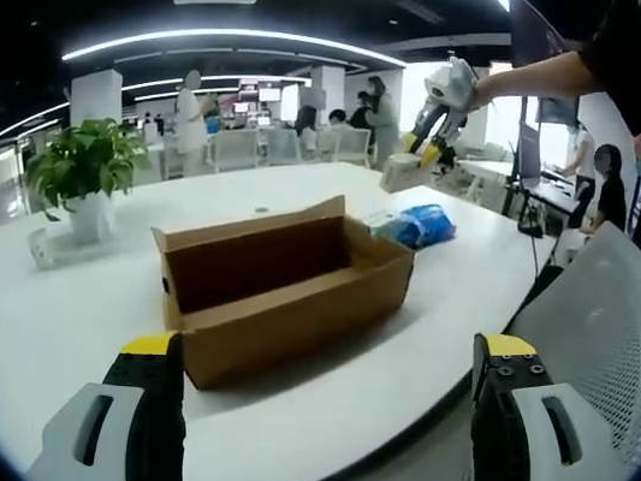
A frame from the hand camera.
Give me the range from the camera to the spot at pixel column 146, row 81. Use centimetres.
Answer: About 428.6 centimetres.
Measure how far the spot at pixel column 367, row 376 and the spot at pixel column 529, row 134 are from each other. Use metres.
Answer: About 1.102 metres.
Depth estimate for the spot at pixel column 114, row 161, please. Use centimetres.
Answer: About 44.6 centimetres.
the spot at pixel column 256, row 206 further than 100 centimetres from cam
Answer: No.
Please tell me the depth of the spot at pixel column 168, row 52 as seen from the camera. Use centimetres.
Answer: About 346.9 centimetres.
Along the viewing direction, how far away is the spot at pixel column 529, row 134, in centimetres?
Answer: About 71.4 centimetres.
